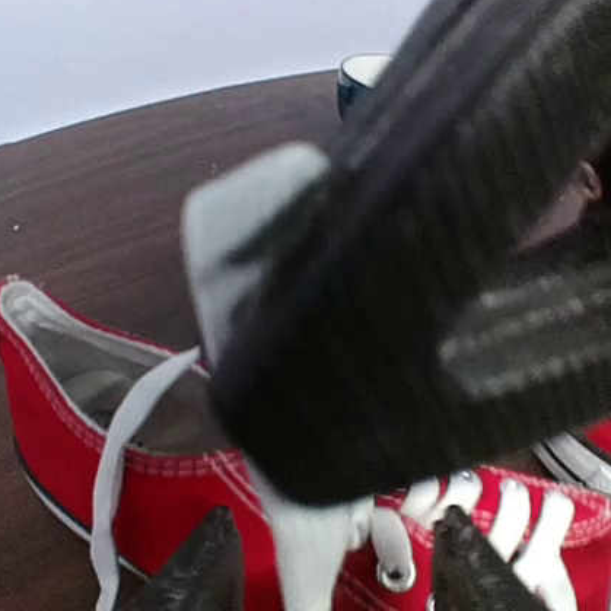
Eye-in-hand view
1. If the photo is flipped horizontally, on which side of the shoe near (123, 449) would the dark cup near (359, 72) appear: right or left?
Left.
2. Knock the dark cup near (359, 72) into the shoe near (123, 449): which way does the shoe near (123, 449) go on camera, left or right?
Left.
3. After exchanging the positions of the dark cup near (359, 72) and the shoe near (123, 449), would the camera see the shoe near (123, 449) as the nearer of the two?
No.
